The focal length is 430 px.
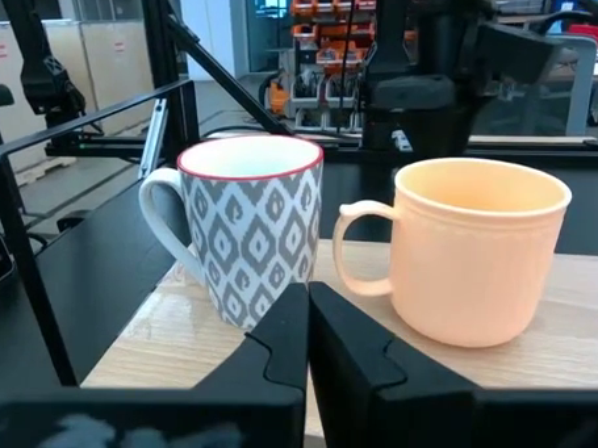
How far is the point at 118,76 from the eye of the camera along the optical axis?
3587mm

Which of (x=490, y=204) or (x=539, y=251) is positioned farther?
(x=490, y=204)

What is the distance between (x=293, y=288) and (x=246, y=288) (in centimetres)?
14.9

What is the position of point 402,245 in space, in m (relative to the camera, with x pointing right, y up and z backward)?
(0.056, -0.012, -0.240)

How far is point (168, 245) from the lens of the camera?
10.58 inches

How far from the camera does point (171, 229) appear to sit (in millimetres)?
276

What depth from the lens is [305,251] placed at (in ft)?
0.813

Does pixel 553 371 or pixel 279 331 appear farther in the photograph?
pixel 553 371

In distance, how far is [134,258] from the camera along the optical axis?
427 millimetres

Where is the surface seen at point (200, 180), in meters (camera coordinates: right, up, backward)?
(-0.051, 0.022, -0.215)

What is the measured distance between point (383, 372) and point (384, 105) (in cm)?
32.8

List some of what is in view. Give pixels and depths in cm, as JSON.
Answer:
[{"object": "white patterned mug", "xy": [255, 231], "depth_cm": 22.4}, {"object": "orange-yellow mug", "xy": [477, 251], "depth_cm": 21.2}]

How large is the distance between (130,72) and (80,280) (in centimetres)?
381.7

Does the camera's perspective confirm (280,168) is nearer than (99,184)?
Yes

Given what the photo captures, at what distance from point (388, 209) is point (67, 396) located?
8.62 inches

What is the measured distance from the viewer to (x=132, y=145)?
0.790 metres

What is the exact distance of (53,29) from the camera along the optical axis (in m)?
3.010

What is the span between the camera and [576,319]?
27.3cm
